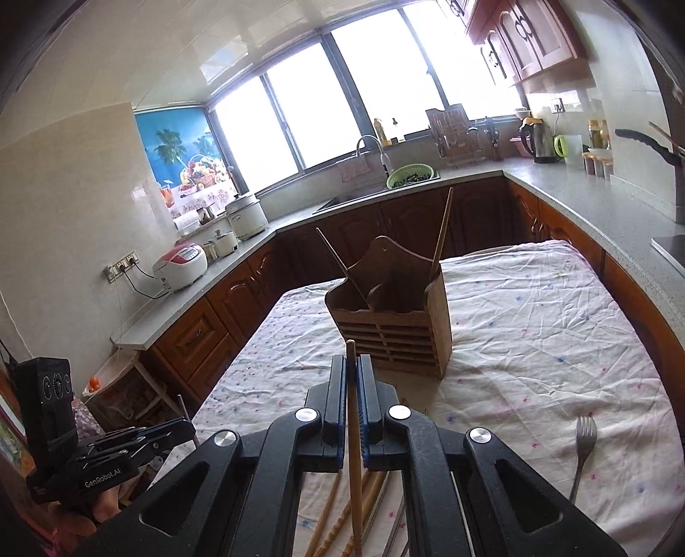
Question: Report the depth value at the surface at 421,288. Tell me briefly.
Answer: Depth: 33.4 centimeters.

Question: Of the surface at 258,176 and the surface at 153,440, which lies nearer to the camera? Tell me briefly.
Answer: It's the surface at 153,440.

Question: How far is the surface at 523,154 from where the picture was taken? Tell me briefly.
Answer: I'd estimate 125.0 centimeters.

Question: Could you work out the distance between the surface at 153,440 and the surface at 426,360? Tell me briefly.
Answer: The distance is about 31.8 centimeters.

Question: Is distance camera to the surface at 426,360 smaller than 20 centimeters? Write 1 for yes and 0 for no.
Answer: 0

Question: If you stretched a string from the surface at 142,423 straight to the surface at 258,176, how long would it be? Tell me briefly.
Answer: Close to 227.5 centimeters.

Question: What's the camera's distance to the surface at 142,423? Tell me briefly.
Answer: The surface at 142,423 sits about 85.9 centimeters away.

